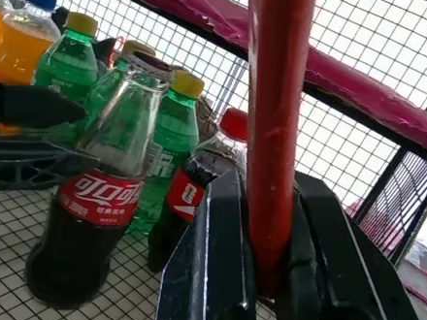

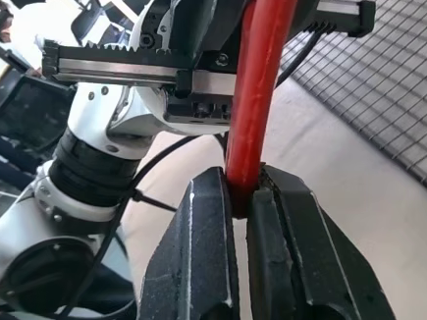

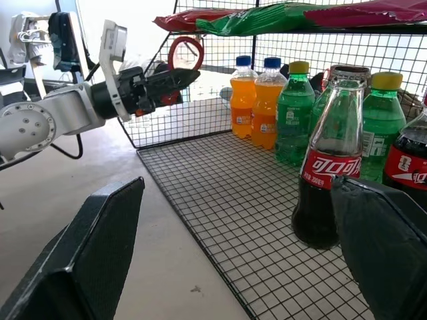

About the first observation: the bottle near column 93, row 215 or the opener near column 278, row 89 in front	The opener
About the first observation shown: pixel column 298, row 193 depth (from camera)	3.0 inches
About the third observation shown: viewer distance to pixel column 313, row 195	10.2 inches
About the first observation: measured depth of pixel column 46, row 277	10.2 inches
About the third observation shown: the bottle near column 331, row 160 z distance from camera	9.5 inches
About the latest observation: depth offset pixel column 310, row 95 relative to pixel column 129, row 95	2.1 inches
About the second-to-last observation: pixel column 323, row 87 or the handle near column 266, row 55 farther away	Pixel column 323, row 87
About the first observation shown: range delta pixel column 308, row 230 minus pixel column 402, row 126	-2.1 inches
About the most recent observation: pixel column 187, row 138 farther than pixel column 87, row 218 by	18.8 inches
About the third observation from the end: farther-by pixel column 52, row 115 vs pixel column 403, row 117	5.6 inches
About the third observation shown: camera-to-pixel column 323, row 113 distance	9.6 inches
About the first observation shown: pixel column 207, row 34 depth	5.6 inches
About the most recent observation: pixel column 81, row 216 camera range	2.7 inches
